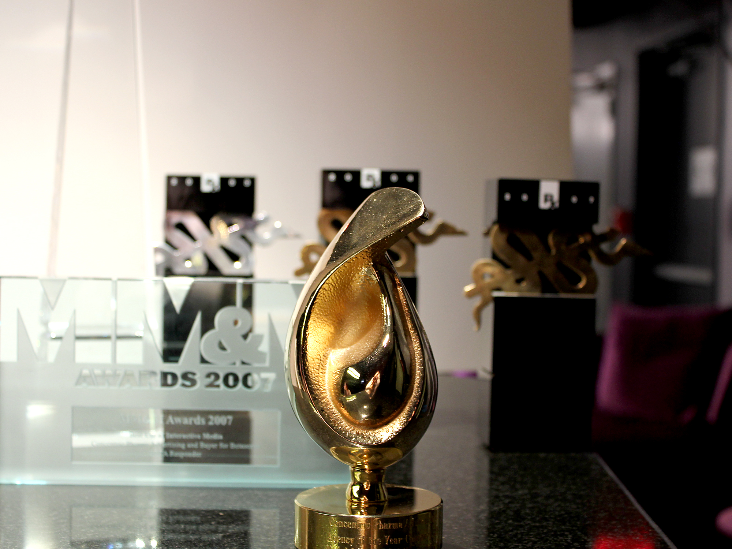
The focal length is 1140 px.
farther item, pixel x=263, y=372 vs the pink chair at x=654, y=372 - The pink chair at x=654, y=372
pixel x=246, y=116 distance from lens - 306 centimetres
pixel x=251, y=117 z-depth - 305 centimetres
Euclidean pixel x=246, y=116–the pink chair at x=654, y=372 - 154 centimetres
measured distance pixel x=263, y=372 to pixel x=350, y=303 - 26 centimetres
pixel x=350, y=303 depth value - 134 centimetres
